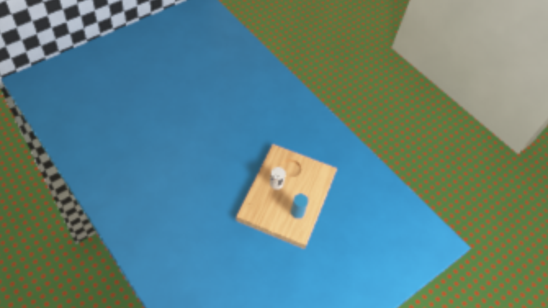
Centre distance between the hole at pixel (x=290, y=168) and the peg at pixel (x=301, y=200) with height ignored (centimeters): 11.1 cm
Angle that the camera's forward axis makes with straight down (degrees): 35 deg
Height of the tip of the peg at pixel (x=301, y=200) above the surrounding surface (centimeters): 5.2 cm
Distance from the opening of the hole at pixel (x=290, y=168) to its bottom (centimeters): 1.0 cm
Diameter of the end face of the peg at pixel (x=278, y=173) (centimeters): 3.0 cm
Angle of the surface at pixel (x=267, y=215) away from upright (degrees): 90 deg
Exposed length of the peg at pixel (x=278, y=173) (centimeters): 4.0 cm
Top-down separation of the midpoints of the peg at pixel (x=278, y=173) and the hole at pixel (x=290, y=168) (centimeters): 5.2 cm
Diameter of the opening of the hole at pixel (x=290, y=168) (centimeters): 4.8 cm
